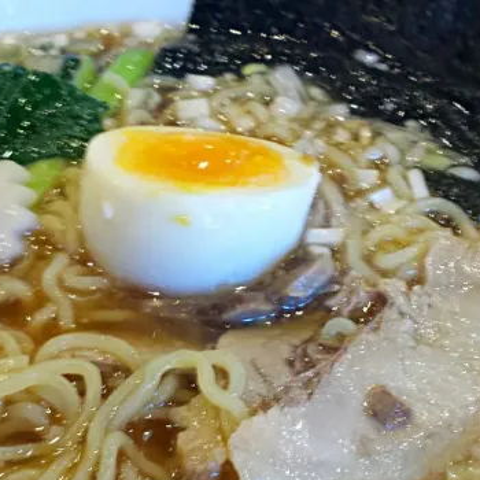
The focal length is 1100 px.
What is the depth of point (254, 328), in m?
0.233
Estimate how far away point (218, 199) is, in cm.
22.2
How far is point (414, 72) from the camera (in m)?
0.287
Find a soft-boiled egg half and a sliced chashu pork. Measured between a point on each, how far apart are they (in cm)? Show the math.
Soft-boiled egg half: pixel (191, 206), depth ≈ 22.1 cm
Sliced chashu pork: pixel (405, 387), depth ≈ 21.7 cm
Gap in the image plane ≈ 5.6 cm
Depth gap = 22.1 − 21.7 = 0.4 cm
Straight-line distance = √(gap in the image plane² + depth gap²) = √(5.6² + 0.4²) = 5.6 cm
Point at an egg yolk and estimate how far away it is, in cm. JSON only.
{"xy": [200, 159], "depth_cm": 23.3}
